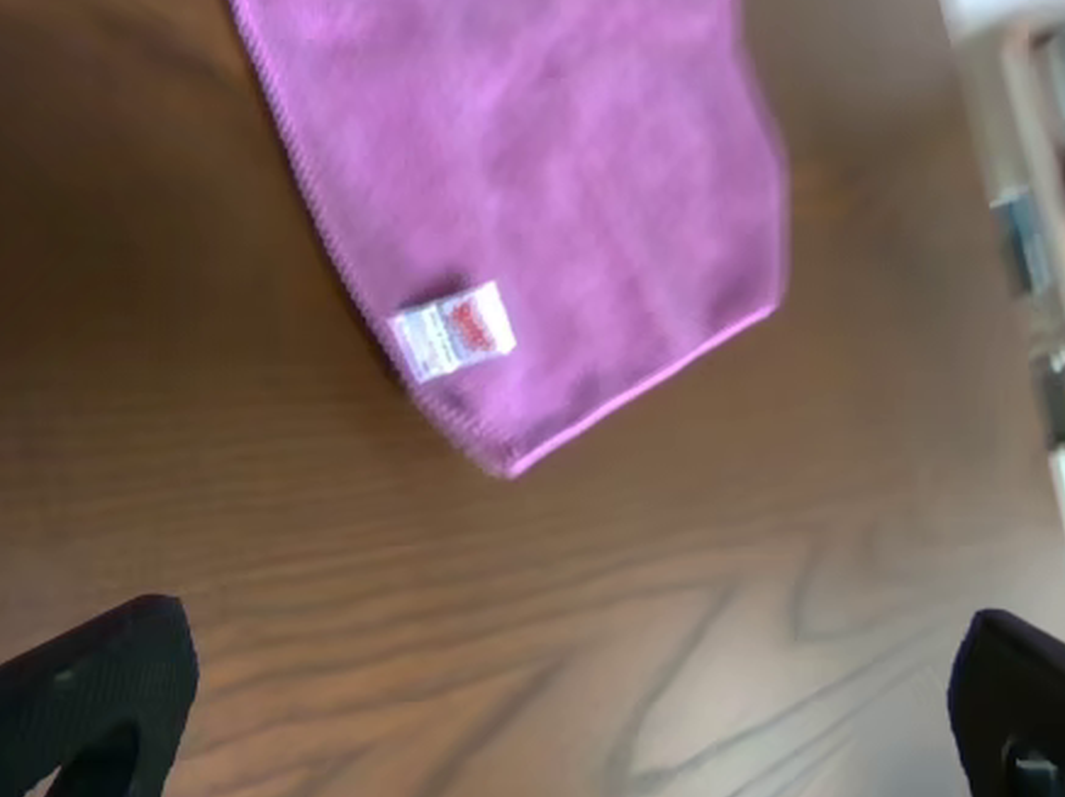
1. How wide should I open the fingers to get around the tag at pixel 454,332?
21 mm
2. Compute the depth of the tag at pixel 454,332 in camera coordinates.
243 mm
